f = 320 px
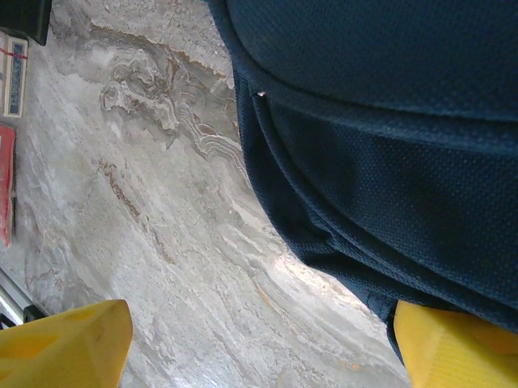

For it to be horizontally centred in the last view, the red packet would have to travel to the right.
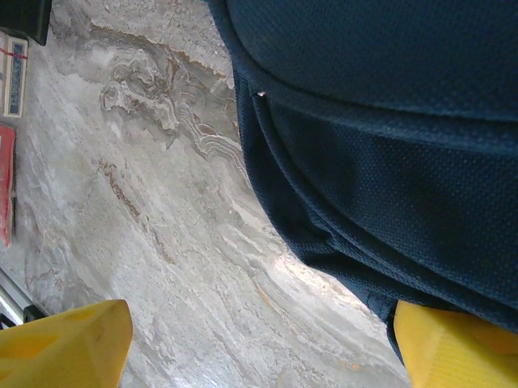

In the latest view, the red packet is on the left.
